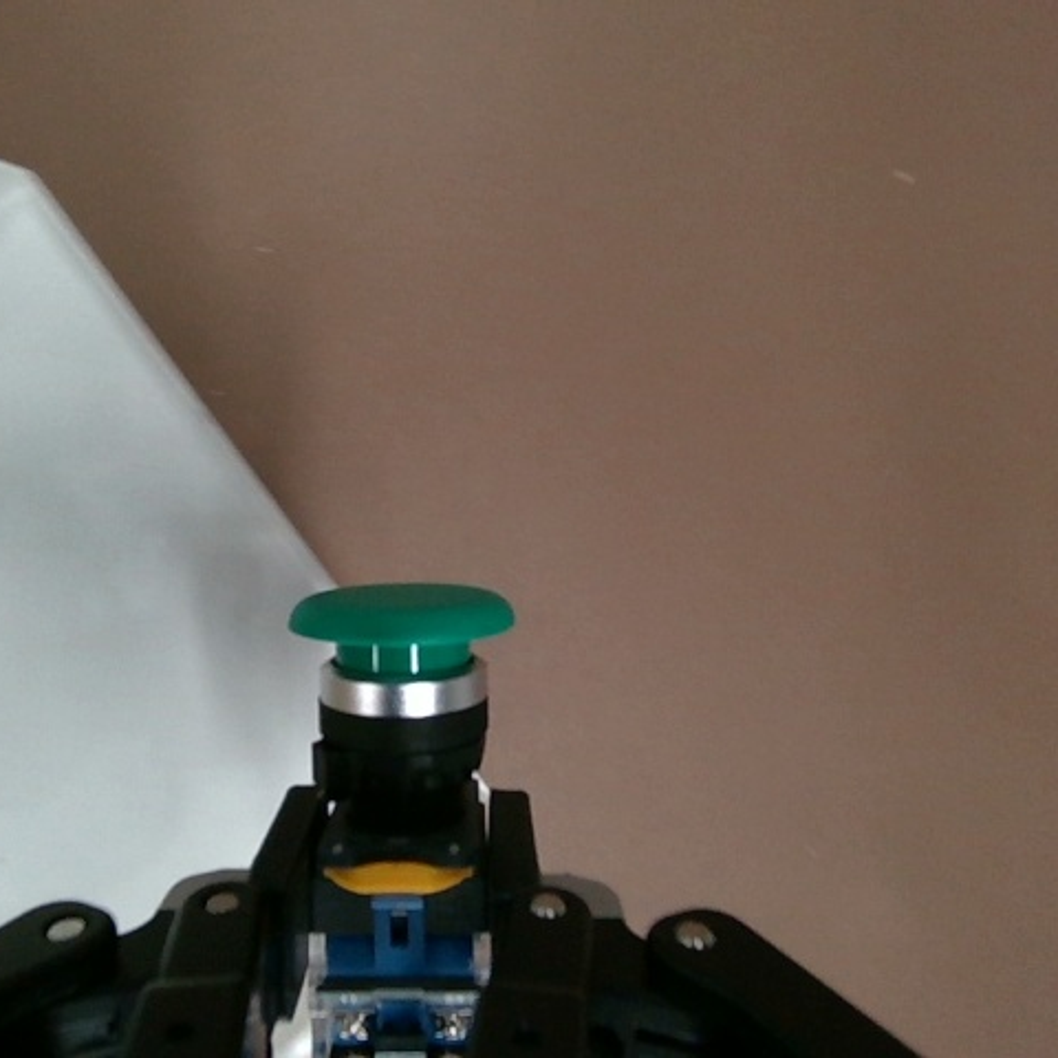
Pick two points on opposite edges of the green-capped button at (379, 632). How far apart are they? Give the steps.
True size ≈ 3.5 cm
Edges: (294, 632), (503, 632)
Size in pixels = 503 - 294 = 209 px
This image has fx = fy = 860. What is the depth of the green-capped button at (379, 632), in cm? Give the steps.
Depth = focal length * true size / size in pixels = 860 * 3.5 / 209 = 14.4 cm
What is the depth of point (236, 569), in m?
0.268
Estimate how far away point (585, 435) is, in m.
0.371
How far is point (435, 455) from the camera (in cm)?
36.0
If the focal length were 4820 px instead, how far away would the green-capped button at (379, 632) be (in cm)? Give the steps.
Depth = focal length * true size / size in pixels = 4820 * 3.5 / 209 = 80.7 cm
